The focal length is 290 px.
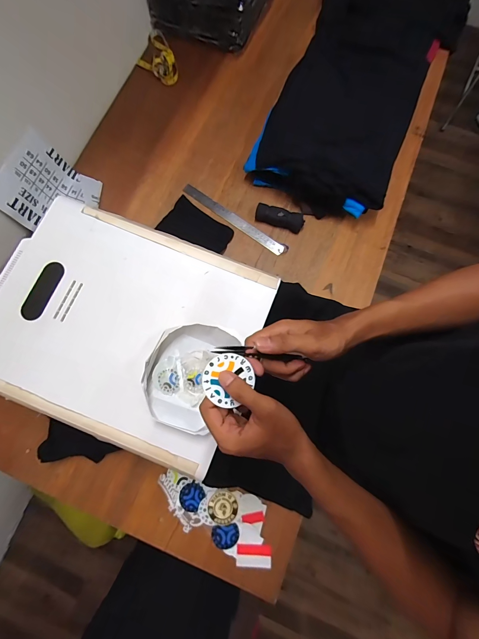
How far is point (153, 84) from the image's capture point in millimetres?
891

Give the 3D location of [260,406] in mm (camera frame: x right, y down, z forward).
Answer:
(22, 90, 305)

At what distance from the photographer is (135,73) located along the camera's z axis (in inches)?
35.52

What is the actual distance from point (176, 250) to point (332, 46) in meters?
0.846

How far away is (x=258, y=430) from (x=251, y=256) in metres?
0.540

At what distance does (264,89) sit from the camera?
0.900 meters

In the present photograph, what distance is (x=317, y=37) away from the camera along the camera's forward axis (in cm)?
90.6

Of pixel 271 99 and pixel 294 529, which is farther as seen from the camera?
pixel 271 99

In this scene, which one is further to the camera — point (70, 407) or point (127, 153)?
point (127, 153)

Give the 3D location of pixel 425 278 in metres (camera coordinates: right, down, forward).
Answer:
(0.990, -0.219, 1.557)

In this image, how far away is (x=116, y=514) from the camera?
2.099 feet

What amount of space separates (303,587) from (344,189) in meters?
1.540

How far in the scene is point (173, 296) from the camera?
57.1 cm

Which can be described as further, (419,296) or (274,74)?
(274,74)

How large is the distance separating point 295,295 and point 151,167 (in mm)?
567

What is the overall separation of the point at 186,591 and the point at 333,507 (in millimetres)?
1275

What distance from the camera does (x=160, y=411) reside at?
1.631 feet

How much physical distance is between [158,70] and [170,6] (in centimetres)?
17.4

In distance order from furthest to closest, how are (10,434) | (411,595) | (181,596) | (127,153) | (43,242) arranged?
(181,596) > (127,153) > (10,434) > (43,242) > (411,595)

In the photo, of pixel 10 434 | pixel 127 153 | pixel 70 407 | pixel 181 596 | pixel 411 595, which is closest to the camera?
pixel 411 595

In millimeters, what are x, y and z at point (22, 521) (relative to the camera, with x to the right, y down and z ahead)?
(-1018, 949, 1378)

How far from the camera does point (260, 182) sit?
31.50 inches

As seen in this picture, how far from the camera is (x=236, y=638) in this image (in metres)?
1.177
